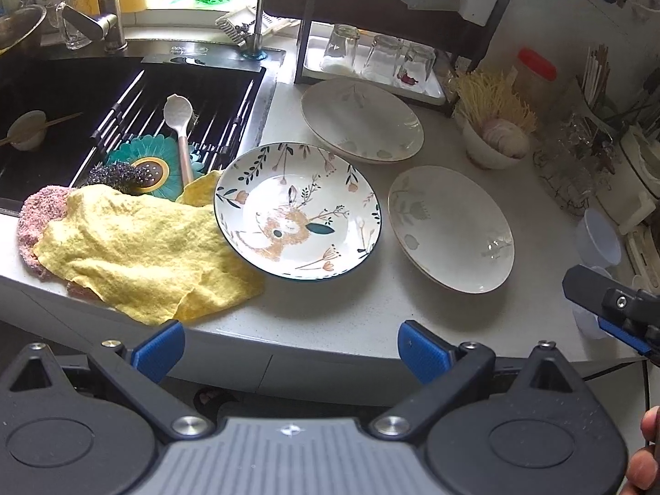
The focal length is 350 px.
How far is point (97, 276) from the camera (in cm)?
31.0
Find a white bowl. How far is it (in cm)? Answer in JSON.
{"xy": [31, 120], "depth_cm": 62.9}
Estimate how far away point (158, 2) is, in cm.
59.2
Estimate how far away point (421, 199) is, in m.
0.430
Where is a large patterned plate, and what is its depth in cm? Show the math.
Pixel: (293, 207)
Opposite edges: (215, 195), (380, 228)
Size in the image = sqrt((380 - 215)^2 + (228 - 195)^2) = 168 px
Actual size: about 18.4 cm
Depth = focal length * actual size / size in the image = 350 * 18.4 / 168 = 38.3 cm
